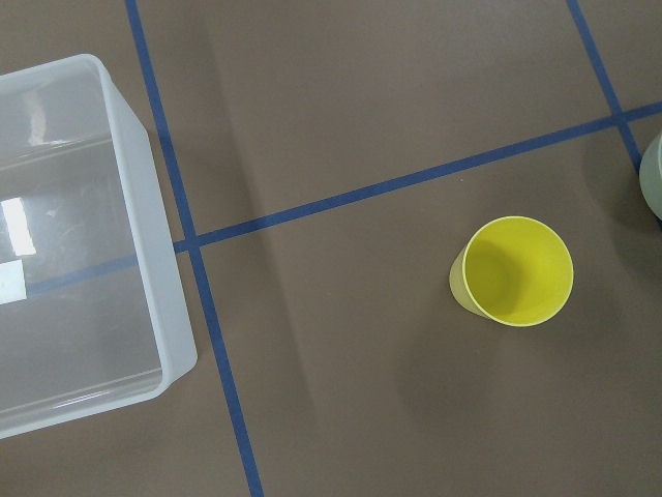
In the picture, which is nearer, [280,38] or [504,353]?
[504,353]

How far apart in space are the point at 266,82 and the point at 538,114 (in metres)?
0.249

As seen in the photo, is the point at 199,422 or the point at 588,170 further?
the point at 588,170

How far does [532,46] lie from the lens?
44.5 centimetres

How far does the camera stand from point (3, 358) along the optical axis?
405 millimetres

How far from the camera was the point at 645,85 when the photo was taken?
440 mm

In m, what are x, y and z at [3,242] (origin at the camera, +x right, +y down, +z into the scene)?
(-0.287, -0.007, 0.419)

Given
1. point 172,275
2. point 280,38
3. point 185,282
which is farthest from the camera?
point 280,38

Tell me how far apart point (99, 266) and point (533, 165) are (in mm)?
391

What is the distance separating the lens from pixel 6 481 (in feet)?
1.282

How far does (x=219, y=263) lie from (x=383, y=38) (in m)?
0.255

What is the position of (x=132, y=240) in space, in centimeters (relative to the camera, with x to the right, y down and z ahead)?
(-17.3, -0.9, 41.9)

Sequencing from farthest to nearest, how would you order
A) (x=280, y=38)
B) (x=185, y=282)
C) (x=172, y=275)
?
(x=280, y=38), (x=185, y=282), (x=172, y=275)

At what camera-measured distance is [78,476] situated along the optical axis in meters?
0.392

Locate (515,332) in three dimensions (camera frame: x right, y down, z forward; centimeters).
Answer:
(15.7, 6.9, 40.9)

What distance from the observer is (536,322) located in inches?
12.97

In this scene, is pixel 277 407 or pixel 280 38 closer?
pixel 277 407

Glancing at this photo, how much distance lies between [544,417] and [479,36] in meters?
0.343

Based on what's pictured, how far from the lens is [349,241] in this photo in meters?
0.420

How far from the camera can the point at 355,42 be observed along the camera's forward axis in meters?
0.446

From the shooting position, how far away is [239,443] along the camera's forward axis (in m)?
0.396

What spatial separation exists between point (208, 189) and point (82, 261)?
0.408 feet

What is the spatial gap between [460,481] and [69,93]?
43.2cm
